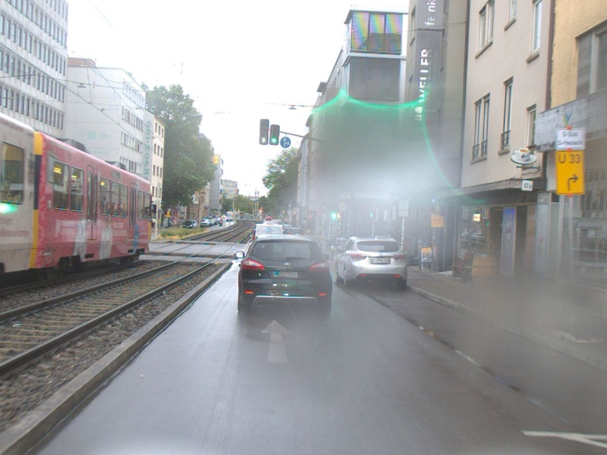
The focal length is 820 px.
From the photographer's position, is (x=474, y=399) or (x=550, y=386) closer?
(x=474, y=399)

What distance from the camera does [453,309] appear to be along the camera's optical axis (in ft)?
60.2

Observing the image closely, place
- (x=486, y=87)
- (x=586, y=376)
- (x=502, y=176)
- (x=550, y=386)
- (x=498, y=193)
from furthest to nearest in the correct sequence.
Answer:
(x=486, y=87)
(x=502, y=176)
(x=498, y=193)
(x=586, y=376)
(x=550, y=386)

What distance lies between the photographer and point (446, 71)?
30603mm

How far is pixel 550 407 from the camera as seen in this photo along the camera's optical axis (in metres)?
7.91

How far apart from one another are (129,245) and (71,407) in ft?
78.5

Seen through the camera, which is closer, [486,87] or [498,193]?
[498,193]

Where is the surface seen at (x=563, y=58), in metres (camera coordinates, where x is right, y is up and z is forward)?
(5.82, 3.62, 18.43)

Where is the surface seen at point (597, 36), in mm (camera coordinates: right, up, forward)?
(6016, 3722, 16874)

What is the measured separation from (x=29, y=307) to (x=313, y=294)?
18.4ft

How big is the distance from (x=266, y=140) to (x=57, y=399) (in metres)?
37.2

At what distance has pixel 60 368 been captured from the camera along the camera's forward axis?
342 inches

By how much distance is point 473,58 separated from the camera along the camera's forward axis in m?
29.2

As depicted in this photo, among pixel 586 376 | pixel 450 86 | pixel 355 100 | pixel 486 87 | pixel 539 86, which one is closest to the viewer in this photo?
pixel 586 376

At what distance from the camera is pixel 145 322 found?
13.0m

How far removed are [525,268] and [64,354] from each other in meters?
14.4

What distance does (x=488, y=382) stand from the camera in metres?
9.10

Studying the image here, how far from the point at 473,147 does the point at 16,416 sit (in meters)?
24.0

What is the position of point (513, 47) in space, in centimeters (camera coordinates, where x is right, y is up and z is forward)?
(593, 484, 2320)

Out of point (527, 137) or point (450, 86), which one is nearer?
point (527, 137)

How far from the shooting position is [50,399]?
6.83 meters

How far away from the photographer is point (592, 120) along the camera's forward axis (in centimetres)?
1491

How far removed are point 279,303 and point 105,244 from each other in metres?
12.3
